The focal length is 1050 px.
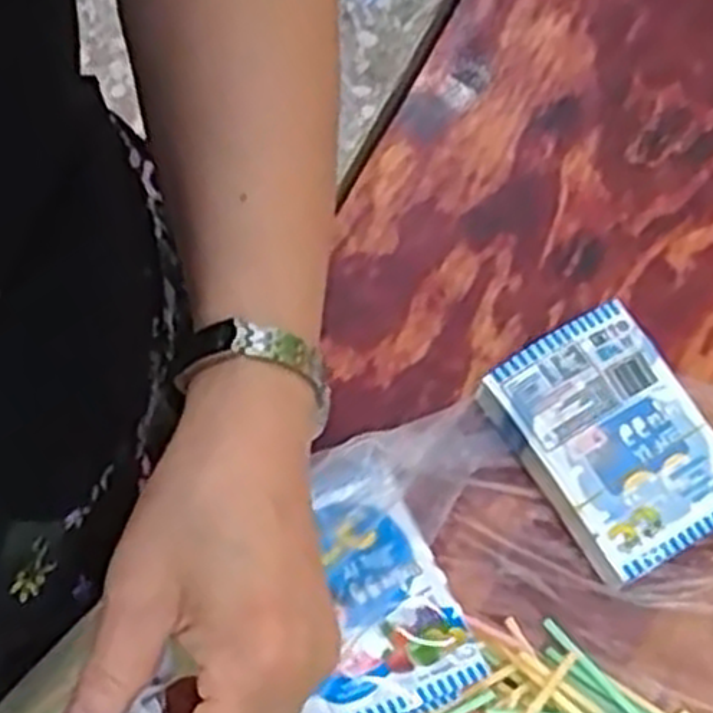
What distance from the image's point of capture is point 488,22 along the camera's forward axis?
0.551m

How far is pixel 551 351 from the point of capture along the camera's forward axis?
0.460m

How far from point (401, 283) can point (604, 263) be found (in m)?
0.094

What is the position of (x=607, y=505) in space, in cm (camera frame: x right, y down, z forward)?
(10.3, 6.3, 43.6)

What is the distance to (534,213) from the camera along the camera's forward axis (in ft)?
1.677

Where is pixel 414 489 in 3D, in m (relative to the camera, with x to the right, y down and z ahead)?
(0.025, 0.058, 0.451)

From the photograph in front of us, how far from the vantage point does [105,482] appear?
0.410 metres

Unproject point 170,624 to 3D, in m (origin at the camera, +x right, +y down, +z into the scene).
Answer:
(-0.055, 0.080, 0.300)

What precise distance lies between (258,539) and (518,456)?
19.3 centimetres

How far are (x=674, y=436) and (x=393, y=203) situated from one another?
170mm

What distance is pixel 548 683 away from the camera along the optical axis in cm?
42.0

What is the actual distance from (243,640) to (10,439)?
0.132m

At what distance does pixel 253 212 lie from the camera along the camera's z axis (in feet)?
1.110

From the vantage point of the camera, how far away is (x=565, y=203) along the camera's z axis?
0.515 metres

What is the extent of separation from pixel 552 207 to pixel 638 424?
120 millimetres

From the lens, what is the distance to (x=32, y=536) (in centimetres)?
37.7

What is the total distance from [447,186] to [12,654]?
29.1 centimetres

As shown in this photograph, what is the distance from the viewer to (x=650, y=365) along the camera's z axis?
0.460 meters
